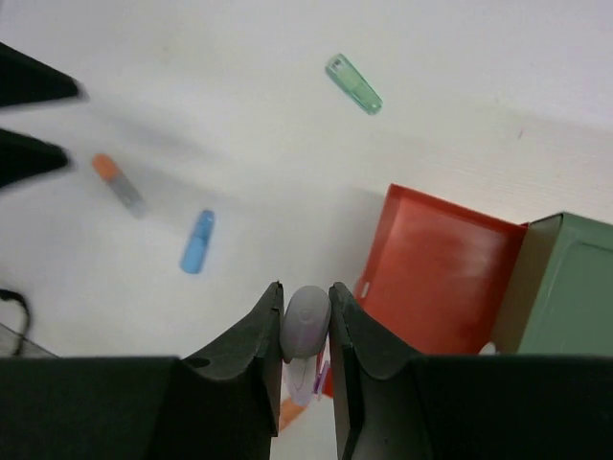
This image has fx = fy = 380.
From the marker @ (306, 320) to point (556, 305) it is 0.144 metres.
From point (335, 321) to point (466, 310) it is 0.266 metres.
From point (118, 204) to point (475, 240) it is 0.473 metres.
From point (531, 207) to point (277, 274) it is 0.294 metres.
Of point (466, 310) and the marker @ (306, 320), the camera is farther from point (466, 310).
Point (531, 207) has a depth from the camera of 0.393 metres.
